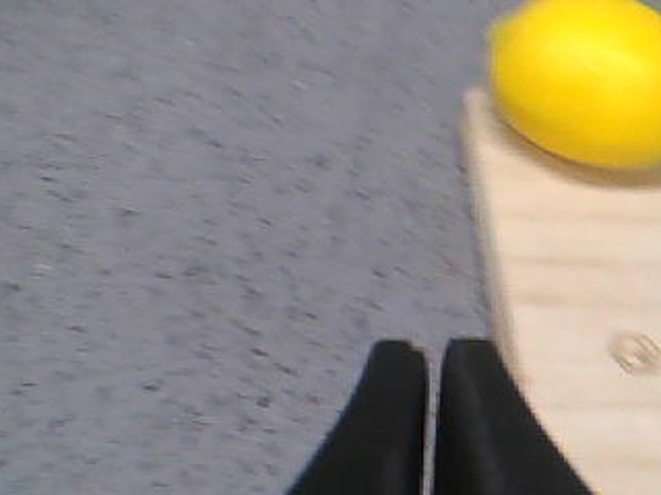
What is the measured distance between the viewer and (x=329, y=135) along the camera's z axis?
0.408m

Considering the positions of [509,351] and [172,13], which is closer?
[509,351]

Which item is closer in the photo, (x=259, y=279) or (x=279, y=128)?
(x=259, y=279)

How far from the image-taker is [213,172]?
0.387 m

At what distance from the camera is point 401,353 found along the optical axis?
10.9cm

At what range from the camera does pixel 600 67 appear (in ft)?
1.124

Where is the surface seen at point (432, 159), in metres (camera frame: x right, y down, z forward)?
(0.041, -0.035, 0.407)

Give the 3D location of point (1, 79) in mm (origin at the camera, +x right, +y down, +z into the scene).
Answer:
(-127, -66, 407)

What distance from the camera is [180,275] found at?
1.150 feet

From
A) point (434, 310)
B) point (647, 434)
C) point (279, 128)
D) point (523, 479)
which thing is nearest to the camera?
point (523, 479)

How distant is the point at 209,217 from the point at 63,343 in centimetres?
6.9

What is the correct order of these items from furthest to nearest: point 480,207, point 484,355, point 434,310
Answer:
point 480,207 → point 434,310 → point 484,355

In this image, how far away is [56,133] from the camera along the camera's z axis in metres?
0.390

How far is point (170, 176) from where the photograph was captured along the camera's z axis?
38.3 cm

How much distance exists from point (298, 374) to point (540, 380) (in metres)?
0.075

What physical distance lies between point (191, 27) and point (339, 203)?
0.120 metres

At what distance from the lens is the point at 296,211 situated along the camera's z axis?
1.240ft

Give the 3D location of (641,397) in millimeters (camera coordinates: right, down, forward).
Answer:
(96, 46, 314)

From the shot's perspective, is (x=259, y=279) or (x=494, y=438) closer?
(x=494, y=438)

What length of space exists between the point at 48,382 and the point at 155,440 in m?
0.037

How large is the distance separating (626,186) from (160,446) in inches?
7.60

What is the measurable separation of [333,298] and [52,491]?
10.5 cm

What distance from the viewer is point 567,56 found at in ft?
1.138
